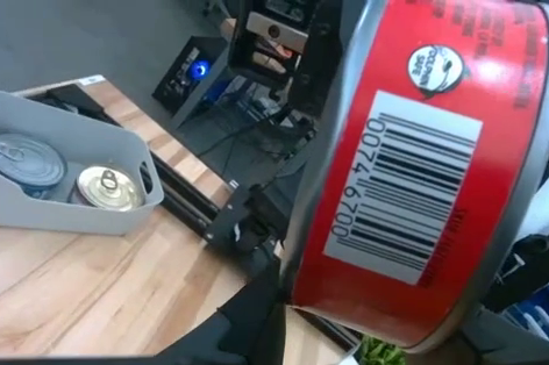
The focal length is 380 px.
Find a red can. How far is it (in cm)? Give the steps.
Pixel: (434, 140)
Opposite edges: (322, 129), (532, 196)
Span in the image = sqrt((532 - 322)**2 + (196 - 129)**2) = 220 px
True span ~ 3.5 cm
Distance = focal length * true span / span in the image = 380 * 3.5 / 220 = 6.0 cm
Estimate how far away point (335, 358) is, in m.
0.68
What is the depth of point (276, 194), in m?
0.59
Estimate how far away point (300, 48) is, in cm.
19.6
